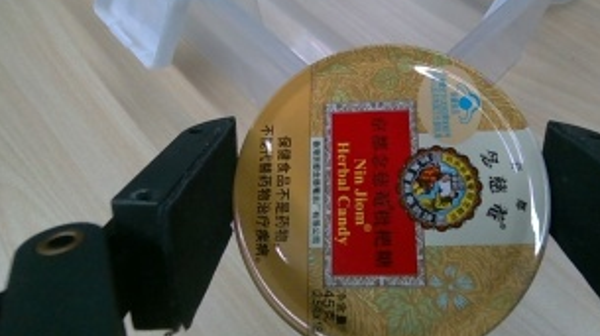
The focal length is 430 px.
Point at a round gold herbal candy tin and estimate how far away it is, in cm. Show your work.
Location: (390, 187)
Opposite edges: (235, 195), (547, 195)
Span in pixels = 547 − 235 = 312 px
True span ≈ 6.3 cm
Depth = focal length × true span ÷ span in pixels = 430 × 6.3 ÷ 312 = 8.7 cm
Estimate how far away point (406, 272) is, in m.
0.081
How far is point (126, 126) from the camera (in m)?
0.269
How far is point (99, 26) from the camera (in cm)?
31.4
